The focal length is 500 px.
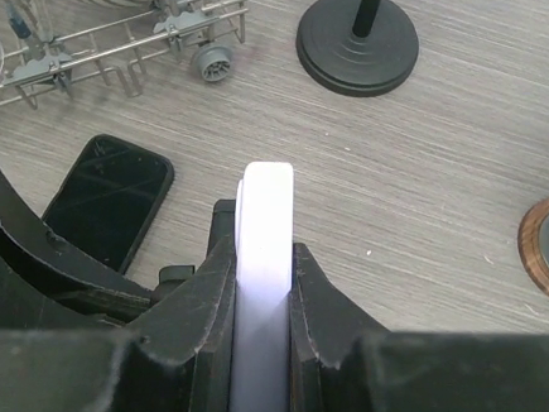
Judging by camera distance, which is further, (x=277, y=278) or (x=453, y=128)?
(x=453, y=128)

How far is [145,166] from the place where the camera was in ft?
1.274

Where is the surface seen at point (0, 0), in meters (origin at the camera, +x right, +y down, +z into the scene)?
(-0.251, -0.188, 0.444)

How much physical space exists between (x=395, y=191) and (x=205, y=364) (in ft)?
1.168

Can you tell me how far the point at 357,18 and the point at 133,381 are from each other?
0.422 m

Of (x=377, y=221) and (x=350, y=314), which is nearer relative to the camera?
(x=350, y=314)

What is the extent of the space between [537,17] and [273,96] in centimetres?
27.9

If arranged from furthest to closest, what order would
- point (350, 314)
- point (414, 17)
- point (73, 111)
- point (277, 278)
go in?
1. point (414, 17)
2. point (73, 111)
3. point (277, 278)
4. point (350, 314)

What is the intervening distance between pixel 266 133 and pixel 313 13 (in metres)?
0.125

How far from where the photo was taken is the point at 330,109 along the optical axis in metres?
0.428

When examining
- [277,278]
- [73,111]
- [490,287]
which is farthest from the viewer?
[73,111]

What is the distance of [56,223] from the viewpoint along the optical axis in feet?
1.210

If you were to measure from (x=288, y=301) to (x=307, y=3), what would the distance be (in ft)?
1.387

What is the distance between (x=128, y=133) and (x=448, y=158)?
27.0cm

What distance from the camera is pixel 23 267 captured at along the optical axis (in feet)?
0.442

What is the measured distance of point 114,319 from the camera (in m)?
0.163

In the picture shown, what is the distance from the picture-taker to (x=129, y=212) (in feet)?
1.228

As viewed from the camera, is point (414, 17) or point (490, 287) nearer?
point (490, 287)

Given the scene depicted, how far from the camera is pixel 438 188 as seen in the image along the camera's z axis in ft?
1.337

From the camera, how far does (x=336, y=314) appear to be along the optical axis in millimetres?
90

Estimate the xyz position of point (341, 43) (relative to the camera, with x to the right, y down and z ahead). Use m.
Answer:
(0.059, -0.143, 0.432)

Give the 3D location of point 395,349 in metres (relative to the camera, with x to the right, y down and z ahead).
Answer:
(0.008, 0.010, 0.033)

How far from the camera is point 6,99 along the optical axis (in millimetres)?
397
